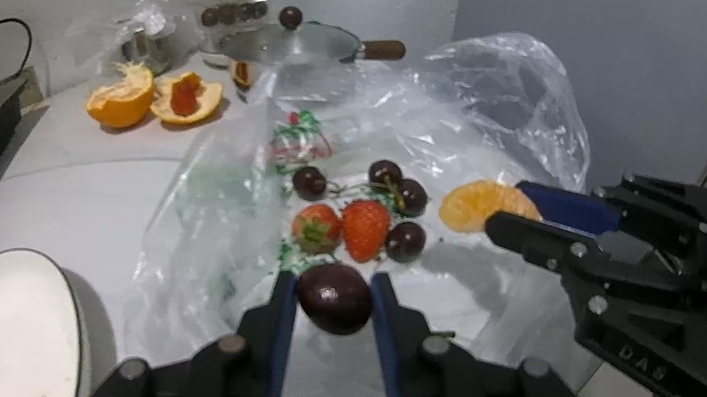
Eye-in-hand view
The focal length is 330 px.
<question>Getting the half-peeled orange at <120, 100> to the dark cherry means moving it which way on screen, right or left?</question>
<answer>Right.</answer>
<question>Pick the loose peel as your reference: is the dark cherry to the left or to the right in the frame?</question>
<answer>Right.</answer>
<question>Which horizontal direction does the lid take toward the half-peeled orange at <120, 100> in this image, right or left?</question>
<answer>Left.</answer>
